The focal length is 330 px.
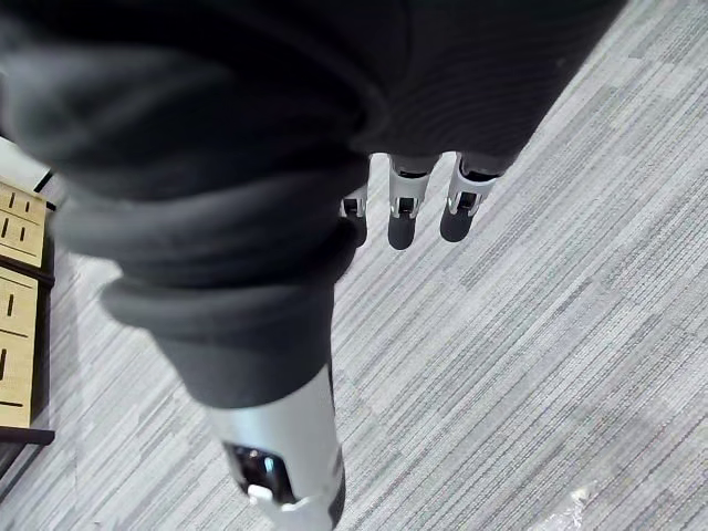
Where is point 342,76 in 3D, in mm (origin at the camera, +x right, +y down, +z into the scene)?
(0, -32, 53)

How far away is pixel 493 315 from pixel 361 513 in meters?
0.369

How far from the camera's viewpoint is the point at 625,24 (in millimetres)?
606

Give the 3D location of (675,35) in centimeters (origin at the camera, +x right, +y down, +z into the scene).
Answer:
(56.6, -41.6, 54.8)

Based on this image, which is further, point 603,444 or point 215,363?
point 603,444

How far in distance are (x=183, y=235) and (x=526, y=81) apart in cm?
7.1

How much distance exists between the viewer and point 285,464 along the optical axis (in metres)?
0.079

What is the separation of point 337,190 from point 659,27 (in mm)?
869

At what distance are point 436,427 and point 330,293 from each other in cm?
51.0

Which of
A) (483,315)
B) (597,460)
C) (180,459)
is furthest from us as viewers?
(180,459)

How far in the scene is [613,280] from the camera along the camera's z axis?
0.466m

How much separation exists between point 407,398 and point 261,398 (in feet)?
1.702

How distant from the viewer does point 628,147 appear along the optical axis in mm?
520

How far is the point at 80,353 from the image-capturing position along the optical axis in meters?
1.172

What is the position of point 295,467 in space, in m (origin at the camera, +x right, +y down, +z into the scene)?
(-0.012, 0.046, 0.081)

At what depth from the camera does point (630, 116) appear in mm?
538

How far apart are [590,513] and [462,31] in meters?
0.528

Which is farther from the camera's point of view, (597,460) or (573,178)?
(573,178)

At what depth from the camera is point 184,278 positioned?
58 millimetres

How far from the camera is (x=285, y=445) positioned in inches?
3.04

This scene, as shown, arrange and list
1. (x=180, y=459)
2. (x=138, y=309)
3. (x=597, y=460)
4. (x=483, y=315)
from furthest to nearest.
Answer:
(x=180, y=459), (x=483, y=315), (x=597, y=460), (x=138, y=309)

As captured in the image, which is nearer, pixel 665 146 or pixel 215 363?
pixel 215 363

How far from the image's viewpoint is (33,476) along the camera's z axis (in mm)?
1027
